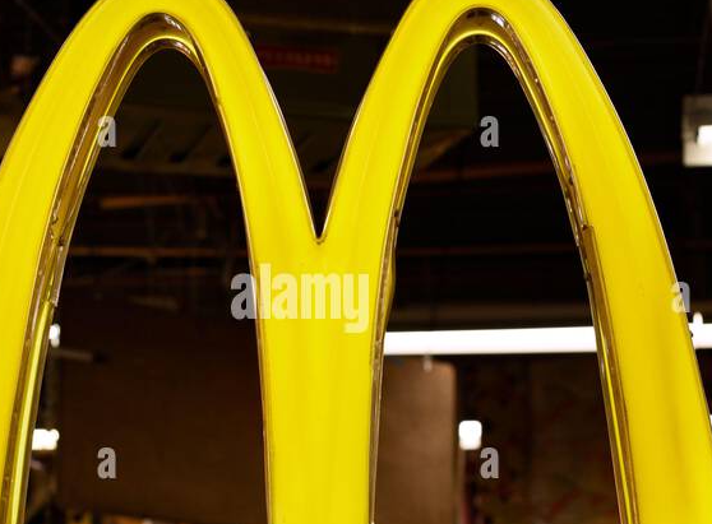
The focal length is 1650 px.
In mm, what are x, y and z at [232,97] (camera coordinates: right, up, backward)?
(-128, 171, -1730)

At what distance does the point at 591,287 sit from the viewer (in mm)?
1703

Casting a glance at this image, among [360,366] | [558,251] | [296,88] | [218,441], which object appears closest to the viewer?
[360,366]

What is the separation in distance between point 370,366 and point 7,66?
5814 mm

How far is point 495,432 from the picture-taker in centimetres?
1274

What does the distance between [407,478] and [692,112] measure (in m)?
2.47

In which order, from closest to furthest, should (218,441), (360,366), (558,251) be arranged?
(360,366)
(218,441)
(558,251)

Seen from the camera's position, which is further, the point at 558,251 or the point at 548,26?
the point at 558,251

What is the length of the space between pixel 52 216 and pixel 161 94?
2349 millimetres

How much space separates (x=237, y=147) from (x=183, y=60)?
7.54ft

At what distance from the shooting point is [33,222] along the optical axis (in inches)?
66.2

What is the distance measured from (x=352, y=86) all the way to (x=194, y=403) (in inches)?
113

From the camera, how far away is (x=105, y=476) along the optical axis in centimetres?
619

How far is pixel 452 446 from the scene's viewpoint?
7.30m

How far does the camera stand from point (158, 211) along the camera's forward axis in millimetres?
10289

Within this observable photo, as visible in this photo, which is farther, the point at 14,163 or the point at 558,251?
the point at 558,251

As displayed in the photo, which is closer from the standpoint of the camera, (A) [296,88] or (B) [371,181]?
(B) [371,181]

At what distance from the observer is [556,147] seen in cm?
174

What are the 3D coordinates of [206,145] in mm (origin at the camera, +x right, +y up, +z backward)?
(-394, 304, -4354)

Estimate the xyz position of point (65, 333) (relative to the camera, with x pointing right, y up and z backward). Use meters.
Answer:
(-1.11, -0.27, -6.29)

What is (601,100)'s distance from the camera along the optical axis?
5.66 ft

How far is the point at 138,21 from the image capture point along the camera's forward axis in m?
1.76

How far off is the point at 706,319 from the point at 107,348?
15.7ft
